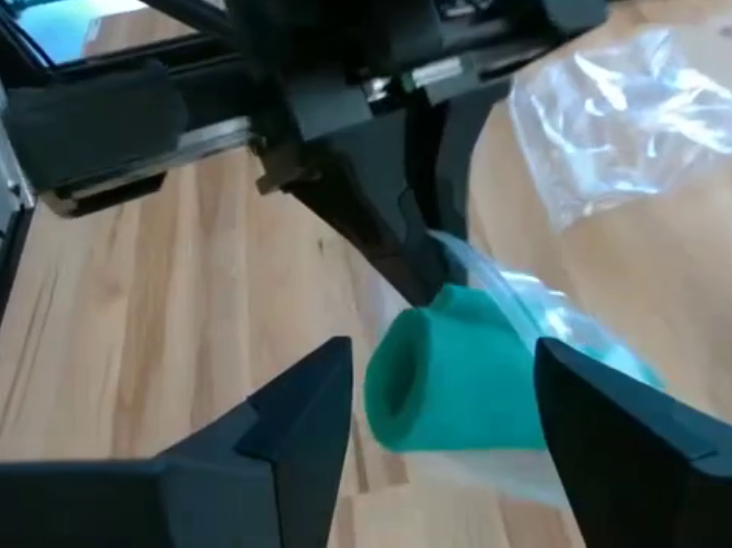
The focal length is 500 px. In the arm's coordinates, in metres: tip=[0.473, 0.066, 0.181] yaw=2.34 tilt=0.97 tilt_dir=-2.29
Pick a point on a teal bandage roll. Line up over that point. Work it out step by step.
Teal bandage roll: at (447, 377)
Going straight down, the gripper lands at: (454, 408)
Error right in the image ≈ -0.002 m
Error up in the image ≈ 0.007 m
Image right, in the arm's axes = (cos(yaw), sin(yaw)) = (cos(2.34), sin(2.34)) = (-0.696, 0.718)
Image up, in the arm's axes = (-sin(yaw), cos(yaw)) = (-0.718, -0.696)
Move = error right × image right + error up × image up = -0.002 × (-0.696, 0.718) + 0.007 × (-0.718, -0.696) = (-0.004, -0.006) m
New position = tip + move = (0.473, 0.066) + (-0.004, -0.006) = (0.469, 0.060) m
Length of the move = √((-0.004)² + (-0.006)²) = 0.007 m
Lined up before moving (within 0.02 m)? 0.007 < 0.02, so yes
